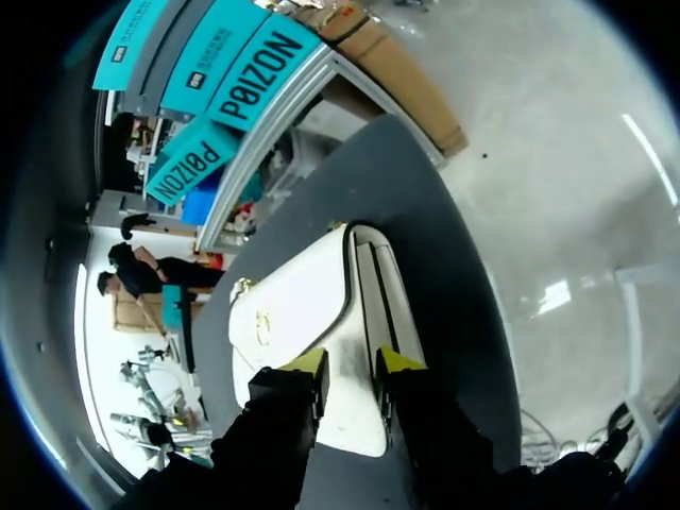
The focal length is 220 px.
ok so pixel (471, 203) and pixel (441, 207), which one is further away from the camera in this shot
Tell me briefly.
That's pixel (471, 203).
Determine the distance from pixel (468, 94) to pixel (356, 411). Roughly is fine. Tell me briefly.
Roughly 124cm in a straight line.
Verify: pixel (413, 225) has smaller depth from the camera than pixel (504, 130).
yes
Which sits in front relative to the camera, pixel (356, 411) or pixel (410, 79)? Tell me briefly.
Pixel (356, 411) is closer.
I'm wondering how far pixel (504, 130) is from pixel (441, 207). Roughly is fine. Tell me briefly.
Straight line: 93cm.
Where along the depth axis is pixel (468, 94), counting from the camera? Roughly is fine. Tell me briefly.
Its depth is about 75cm.
